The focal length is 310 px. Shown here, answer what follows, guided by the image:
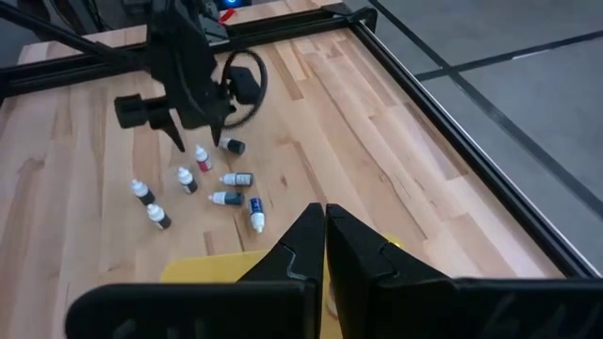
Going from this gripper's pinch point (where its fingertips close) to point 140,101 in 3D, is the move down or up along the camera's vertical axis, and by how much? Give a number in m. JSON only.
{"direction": "up", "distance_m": 0.103}

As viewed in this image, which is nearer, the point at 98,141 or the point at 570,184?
the point at 98,141

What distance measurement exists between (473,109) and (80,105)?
73.94 inches

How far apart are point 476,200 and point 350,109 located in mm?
248

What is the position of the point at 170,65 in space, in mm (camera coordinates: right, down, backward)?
(-125, -98, -294)

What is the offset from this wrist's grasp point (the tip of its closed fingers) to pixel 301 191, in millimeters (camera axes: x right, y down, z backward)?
(-7, 16, -336)

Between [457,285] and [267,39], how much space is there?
0.717 metres

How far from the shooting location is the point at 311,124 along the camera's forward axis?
0.529 m

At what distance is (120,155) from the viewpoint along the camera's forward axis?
0.492 metres

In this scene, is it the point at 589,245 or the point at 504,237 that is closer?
the point at 504,237

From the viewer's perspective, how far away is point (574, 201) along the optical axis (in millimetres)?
1405

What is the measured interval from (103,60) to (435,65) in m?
1.974

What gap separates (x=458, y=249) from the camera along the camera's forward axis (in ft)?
1.279

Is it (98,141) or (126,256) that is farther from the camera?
(98,141)

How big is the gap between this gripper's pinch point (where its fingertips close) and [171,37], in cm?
25.5

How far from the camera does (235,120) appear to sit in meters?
0.523

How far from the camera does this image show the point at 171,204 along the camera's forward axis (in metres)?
0.436

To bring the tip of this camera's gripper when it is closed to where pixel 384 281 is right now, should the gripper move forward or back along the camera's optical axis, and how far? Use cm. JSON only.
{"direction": "back", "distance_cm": 5.0}

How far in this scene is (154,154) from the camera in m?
0.493

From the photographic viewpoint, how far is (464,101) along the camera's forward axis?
5.971 feet

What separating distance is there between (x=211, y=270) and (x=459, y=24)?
8.852 feet

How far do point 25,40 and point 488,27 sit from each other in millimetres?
2717

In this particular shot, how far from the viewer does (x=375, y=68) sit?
62.4cm

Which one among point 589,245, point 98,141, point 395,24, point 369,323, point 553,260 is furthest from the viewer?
point 395,24

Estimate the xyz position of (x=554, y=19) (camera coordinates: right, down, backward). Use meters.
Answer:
(1.962, -1.139, -2.339)

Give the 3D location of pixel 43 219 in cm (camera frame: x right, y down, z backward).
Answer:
(-35.6, 7.3, -42.3)

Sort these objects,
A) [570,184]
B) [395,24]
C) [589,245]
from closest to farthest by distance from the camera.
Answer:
[589,245] < [570,184] < [395,24]
